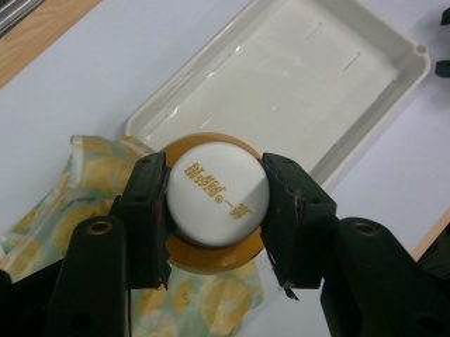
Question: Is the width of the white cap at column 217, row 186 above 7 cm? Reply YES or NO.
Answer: NO.

